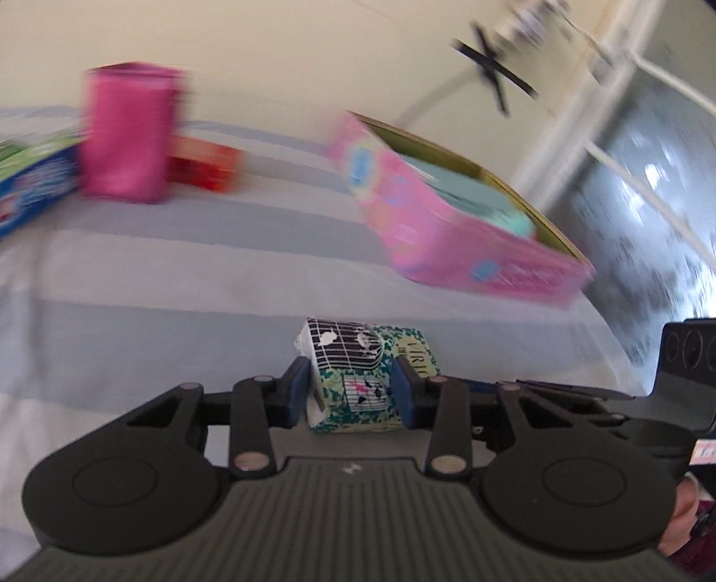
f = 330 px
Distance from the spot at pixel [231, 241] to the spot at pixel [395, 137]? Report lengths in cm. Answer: 37 cm.
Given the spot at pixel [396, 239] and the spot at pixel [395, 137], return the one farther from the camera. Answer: The spot at pixel [395, 137].
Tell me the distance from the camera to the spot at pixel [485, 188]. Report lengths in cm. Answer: 46 cm.
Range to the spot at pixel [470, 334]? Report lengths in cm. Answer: 26 cm.
